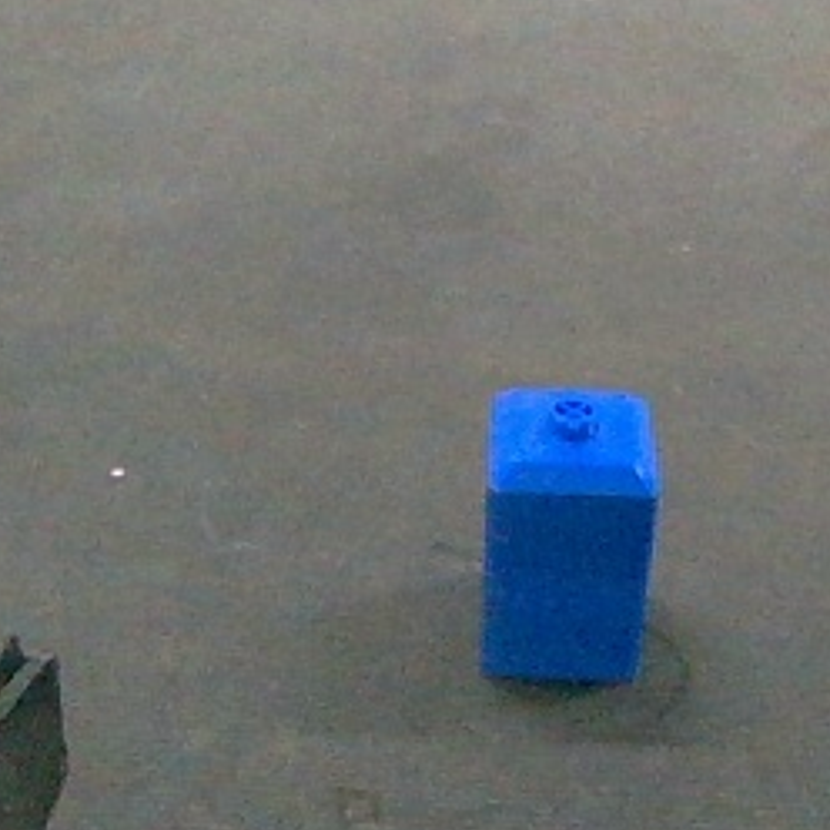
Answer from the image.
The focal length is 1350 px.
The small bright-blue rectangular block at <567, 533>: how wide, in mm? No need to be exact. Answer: 45mm
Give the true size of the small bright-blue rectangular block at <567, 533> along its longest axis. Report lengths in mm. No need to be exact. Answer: 83mm
